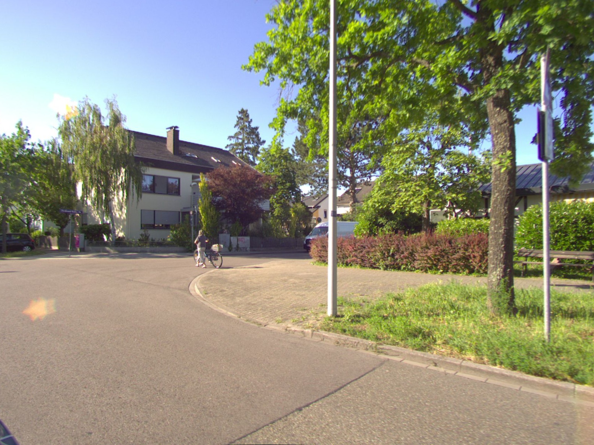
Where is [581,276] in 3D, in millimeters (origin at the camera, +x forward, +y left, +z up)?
(10735, -7740, -1439)

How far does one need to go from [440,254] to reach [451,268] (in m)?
0.54

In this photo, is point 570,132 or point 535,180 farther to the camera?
point 535,180

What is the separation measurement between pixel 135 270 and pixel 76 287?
15.6ft

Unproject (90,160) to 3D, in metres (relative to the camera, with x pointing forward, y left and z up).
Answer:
(22.09, 12.87, 3.75)

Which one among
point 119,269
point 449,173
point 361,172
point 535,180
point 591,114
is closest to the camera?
point 591,114

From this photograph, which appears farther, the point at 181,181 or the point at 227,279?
the point at 181,181

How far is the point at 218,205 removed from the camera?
86.5ft

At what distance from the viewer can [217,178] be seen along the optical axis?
2641 centimetres

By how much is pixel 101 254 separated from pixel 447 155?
21217 mm

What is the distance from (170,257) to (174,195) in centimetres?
1244

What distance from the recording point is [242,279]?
1163cm

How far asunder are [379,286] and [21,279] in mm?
11241

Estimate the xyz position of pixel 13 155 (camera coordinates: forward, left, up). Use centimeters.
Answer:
(2177, 1765, 407)

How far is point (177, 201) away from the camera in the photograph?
99.2 ft

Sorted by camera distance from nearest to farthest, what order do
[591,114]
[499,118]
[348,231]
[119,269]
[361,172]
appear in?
[499,118] → [591,114] → [119,269] → [348,231] → [361,172]

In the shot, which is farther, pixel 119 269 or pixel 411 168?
pixel 411 168

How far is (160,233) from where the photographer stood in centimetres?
2898

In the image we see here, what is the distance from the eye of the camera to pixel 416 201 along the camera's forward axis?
17.6 metres

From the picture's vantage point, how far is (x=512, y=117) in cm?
602

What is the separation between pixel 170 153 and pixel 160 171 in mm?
3626

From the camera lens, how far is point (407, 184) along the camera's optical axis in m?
17.3

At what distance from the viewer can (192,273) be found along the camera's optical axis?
1422 cm
